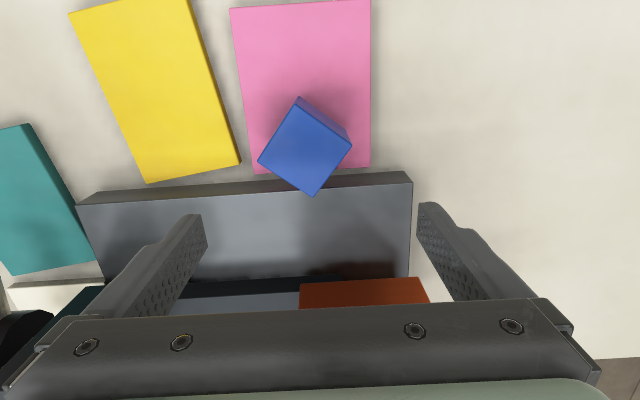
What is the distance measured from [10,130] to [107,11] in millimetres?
167

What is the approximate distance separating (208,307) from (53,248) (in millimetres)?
213

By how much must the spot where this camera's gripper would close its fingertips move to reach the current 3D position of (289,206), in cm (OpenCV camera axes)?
(-2.8, -0.6, 17.0)

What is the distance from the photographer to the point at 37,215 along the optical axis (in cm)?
36.3

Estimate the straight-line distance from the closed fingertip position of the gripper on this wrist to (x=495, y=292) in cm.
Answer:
9.1

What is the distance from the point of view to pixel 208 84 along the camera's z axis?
0.31 meters

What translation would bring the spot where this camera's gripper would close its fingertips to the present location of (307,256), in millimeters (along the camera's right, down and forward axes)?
(-9, 52, 196)

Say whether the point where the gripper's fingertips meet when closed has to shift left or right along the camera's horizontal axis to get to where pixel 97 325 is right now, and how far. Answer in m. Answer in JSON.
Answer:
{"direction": "left", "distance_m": 0.047}

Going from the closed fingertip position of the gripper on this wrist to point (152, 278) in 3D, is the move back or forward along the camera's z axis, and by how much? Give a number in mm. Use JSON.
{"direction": "back", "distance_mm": 51}

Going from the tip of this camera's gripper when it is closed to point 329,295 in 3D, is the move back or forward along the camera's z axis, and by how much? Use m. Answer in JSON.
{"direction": "forward", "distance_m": 0.158}

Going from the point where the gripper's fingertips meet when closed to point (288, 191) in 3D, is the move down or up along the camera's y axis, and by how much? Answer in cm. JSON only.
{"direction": "up", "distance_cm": 2.2}

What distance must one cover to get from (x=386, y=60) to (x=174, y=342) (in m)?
0.32

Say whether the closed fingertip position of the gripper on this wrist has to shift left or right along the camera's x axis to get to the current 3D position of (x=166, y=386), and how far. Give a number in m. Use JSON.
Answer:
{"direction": "left", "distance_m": 0.024}

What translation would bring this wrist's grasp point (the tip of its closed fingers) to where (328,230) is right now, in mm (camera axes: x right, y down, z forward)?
(14, 21, 182)

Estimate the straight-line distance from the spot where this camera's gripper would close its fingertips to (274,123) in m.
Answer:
0.19

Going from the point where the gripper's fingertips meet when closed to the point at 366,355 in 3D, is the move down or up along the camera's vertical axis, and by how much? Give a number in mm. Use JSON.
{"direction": "down", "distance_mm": 18}

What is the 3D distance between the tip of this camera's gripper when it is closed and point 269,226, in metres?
0.19

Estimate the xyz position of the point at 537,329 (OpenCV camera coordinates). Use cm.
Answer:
(4.6, 2.7, 6.6)

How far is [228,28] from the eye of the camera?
0.988ft

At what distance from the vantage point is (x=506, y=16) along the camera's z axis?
0.30 m
